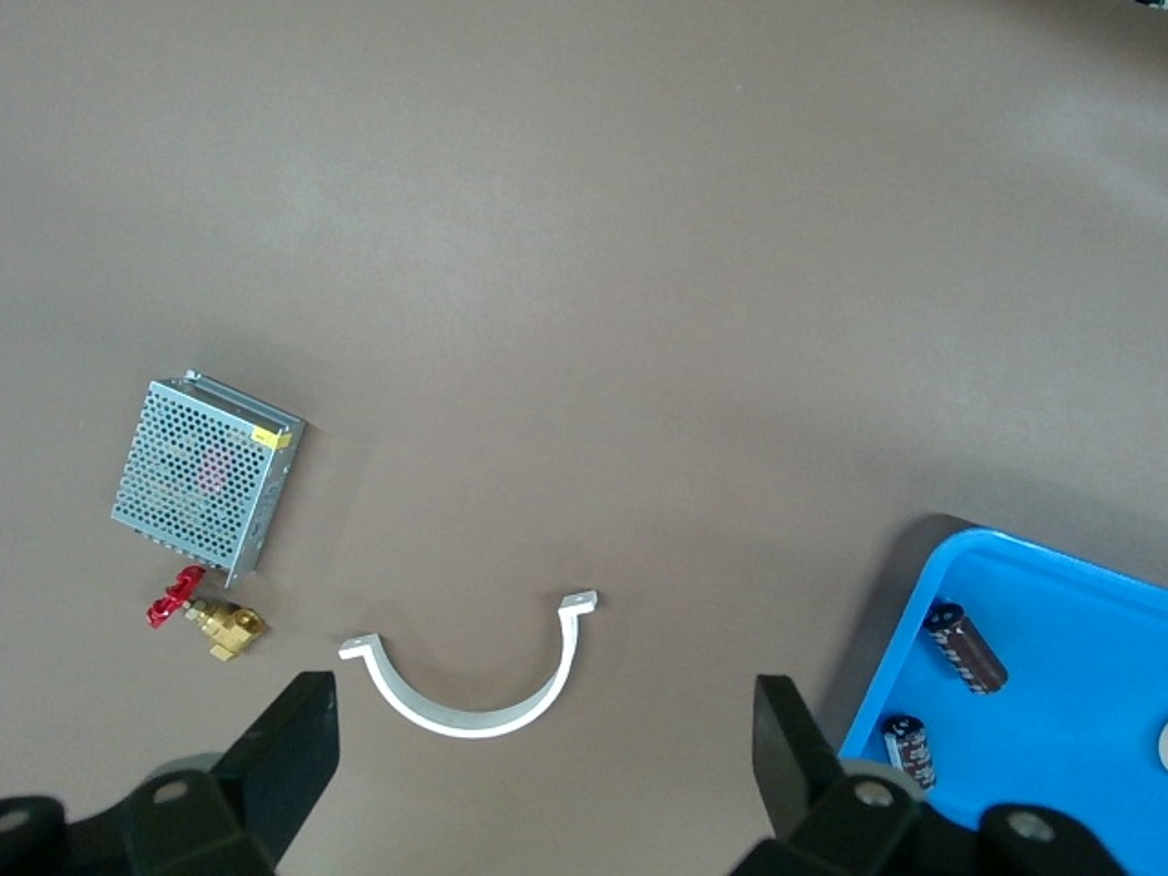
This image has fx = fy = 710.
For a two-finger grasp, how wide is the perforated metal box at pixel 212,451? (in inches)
Approximately 4.2 in.

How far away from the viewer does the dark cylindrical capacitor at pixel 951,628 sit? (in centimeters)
Approximately 48.8 cm.

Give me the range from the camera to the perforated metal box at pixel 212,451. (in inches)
Approximately 19.6 in.

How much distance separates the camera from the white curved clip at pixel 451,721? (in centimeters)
Approximately 54.2 cm.

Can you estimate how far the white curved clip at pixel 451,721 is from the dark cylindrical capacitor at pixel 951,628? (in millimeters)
Approximately 371 mm.

